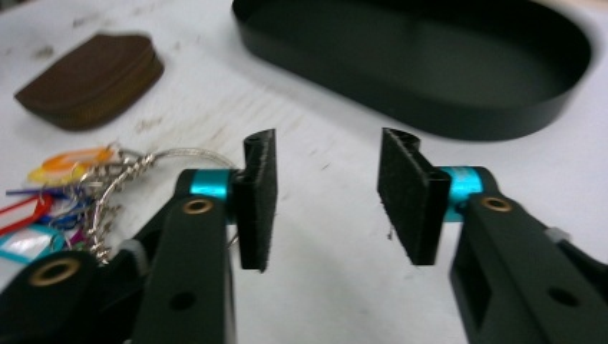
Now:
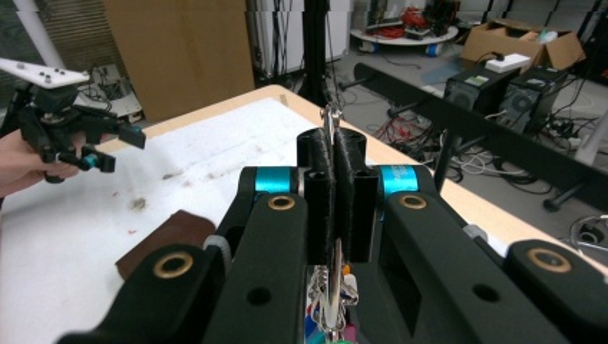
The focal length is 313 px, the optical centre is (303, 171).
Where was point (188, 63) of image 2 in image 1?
out of view
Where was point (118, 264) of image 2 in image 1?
[17, 94]
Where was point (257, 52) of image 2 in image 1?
out of view
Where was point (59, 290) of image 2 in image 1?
out of view
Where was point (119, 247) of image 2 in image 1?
hidden
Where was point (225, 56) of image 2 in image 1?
out of view
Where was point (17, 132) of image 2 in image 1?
out of view
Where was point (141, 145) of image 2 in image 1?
out of view
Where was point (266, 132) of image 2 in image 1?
out of view
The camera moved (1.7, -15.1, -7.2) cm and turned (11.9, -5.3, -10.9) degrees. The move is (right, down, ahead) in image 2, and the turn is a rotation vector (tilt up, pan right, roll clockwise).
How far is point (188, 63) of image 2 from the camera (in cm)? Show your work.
Match in image 1: out of view, so can't triangulate
Depth ≈ 185.8 cm
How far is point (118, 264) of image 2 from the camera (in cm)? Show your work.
Match in image 1: (17, 94)
Lens distortion: small
With the camera's turn undone = (17, 94) rotated by (-11.9, 5.3, 10.9) degrees = (88, 119)
Shift in y = 119 - 264 = -145 px
Pixels from centre = 119 - 171 = -52 px
Depth = (focal length · move down - pixels from centre · move ahead) / shift = (313 · (-15.1) - (-52) · (-7.2)) / (-145) = (-4726.3 - 374.4) / (-145) = -5100.7 / (-145) = 35.2 cm
